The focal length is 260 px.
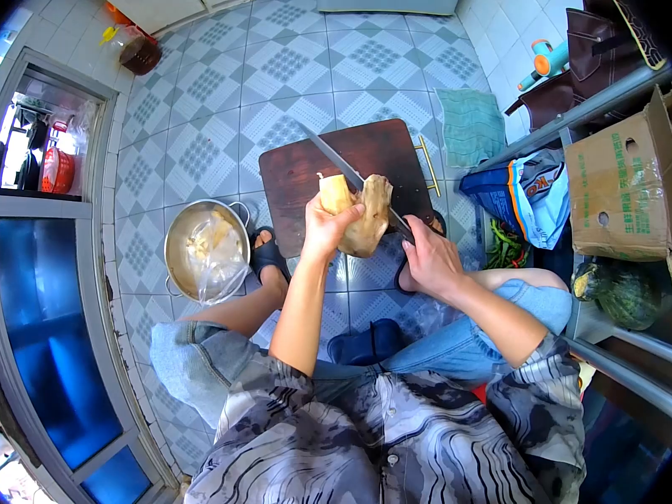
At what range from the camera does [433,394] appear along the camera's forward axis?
295mm

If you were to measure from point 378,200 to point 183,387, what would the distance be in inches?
15.71

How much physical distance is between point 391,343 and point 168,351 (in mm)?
527

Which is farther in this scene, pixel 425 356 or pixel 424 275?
pixel 425 356

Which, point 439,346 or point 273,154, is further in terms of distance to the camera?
point 273,154

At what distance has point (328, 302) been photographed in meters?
0.74

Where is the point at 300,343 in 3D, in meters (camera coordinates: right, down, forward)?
(-0.053, 0.140, 0.377)

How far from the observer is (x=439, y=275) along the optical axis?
360mm

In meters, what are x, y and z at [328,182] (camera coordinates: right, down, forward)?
(-0.010, -0.100, 0.363)

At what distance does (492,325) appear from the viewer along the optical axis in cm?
30.4

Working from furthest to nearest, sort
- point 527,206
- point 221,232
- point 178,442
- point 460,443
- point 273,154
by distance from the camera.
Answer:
point 178,442 → point 221,232 → point 273,154 → point 527,206 → point 460,443

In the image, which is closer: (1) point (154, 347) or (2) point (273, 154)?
(1) point (154, 347)

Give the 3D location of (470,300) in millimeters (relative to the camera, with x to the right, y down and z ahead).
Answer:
(195, 68, 332)

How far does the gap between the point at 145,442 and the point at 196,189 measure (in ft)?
3.84

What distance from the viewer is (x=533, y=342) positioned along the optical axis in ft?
0.83

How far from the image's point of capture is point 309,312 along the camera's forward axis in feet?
1.26

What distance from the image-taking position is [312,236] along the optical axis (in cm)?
37.7

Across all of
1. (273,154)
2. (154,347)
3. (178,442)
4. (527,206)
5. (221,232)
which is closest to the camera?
(154,347)

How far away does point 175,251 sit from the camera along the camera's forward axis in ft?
2.29

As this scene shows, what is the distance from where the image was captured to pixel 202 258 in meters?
0.67

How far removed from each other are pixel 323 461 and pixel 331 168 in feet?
1.74

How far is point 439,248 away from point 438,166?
443mm

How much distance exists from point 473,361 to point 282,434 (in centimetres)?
32.5
